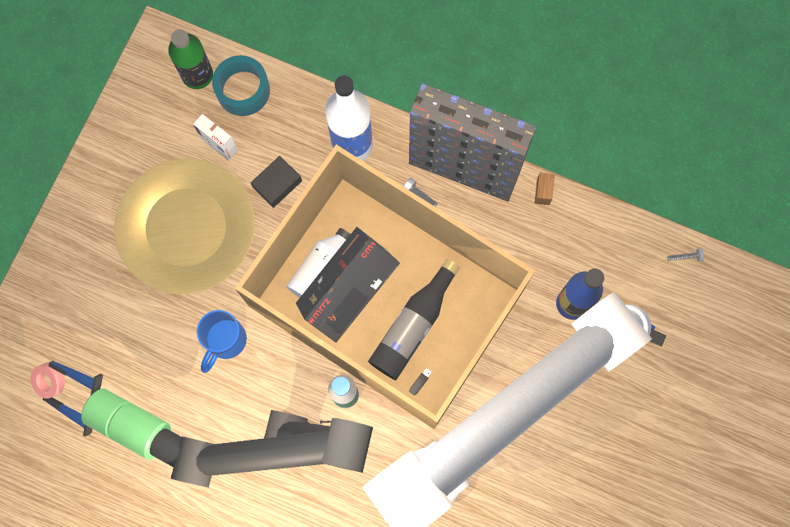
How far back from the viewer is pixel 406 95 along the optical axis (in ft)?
9.182

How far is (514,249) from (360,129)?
369mm

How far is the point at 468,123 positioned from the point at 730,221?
1233 mm

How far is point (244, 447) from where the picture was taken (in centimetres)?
159.8

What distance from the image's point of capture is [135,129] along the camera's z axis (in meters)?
2.024

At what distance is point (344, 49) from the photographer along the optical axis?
9.275 ft

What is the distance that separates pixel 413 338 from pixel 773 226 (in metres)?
1.267

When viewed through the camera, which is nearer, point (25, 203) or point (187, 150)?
point (187, 150)

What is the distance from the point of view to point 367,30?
9.313 ft

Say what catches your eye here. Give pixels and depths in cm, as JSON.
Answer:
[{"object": "USB stick", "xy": [420, 382], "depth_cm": 190.8}]

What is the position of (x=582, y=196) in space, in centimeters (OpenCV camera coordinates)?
(34.6, -12.4, 199.1)

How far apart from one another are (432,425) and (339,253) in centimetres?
33.5

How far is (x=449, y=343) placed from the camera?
193.0 centimetres

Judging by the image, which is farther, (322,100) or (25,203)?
(25,203)

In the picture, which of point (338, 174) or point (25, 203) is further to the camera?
point (25, 203)

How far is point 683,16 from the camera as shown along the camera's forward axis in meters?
2.842

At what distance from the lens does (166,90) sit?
6.695 feet

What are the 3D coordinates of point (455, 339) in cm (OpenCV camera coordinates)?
(10.9, 13.7, 193.2)
